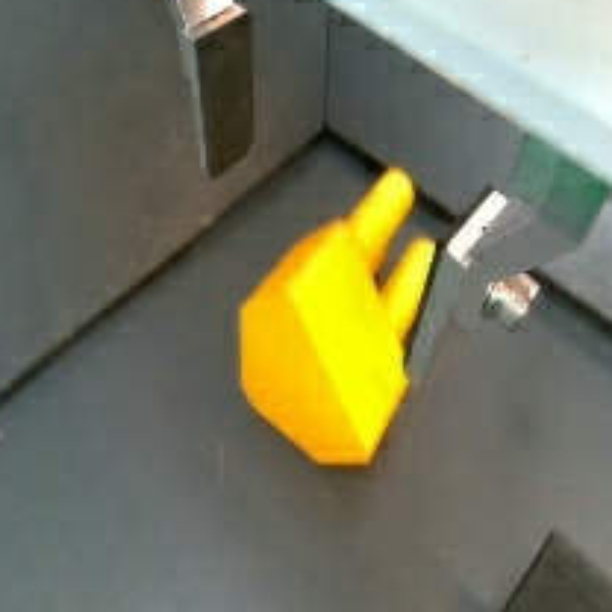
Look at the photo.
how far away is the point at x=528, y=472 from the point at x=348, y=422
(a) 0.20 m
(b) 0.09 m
(b) 0.09 m

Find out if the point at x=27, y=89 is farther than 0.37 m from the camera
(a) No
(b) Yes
(a) No

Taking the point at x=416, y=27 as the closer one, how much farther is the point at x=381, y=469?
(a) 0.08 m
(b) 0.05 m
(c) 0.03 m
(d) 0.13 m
(d) 0.13 m

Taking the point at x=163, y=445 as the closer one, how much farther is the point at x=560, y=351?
0.04 m

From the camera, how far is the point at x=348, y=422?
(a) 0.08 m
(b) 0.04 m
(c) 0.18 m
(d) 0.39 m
(c) 0.18 m

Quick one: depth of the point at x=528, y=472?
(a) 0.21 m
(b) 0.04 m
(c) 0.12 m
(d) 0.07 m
(a) 0.21 m

